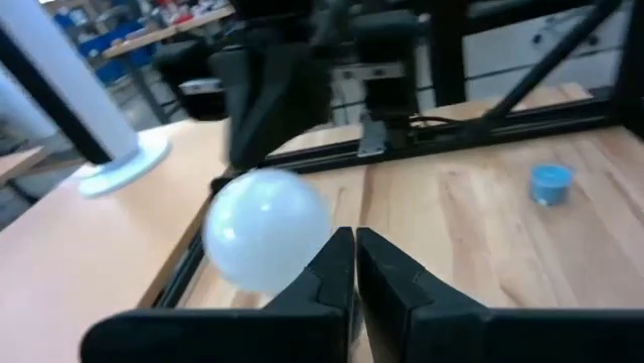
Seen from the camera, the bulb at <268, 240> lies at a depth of 13.6 cm.
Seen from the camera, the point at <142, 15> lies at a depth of 226.4 cm.
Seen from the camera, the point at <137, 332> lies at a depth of 3.4 cm.
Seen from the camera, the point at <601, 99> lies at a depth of 55.2 cm.
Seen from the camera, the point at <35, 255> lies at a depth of 78.9 cm.
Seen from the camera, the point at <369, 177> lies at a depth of 62.5 cm.
